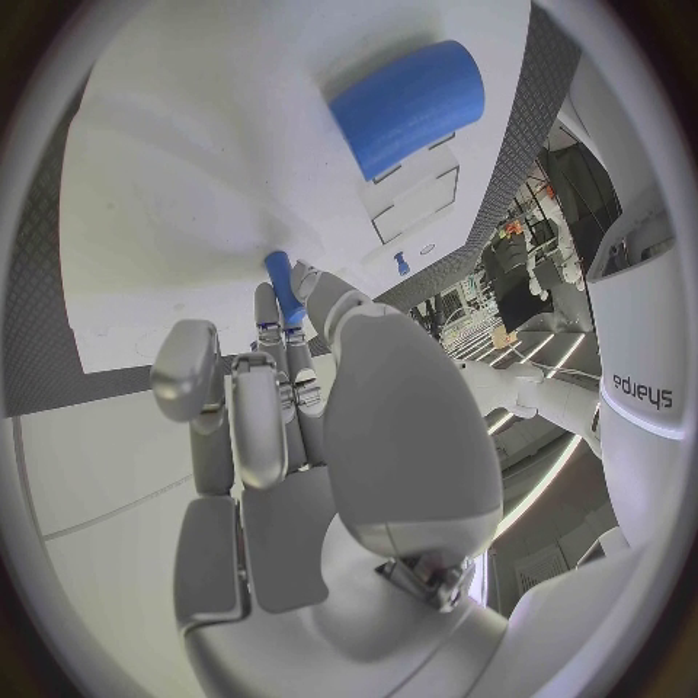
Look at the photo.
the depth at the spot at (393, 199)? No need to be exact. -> Approx. 5 inches
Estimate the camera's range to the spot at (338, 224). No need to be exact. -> Approx. 5 inches
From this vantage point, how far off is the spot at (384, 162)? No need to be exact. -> Approx. 3 inches
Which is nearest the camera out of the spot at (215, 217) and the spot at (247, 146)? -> The spot at (247, 146)
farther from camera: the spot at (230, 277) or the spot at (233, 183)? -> The spot at (230, 277)
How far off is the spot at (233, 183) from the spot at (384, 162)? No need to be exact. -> Approx. 3 inches
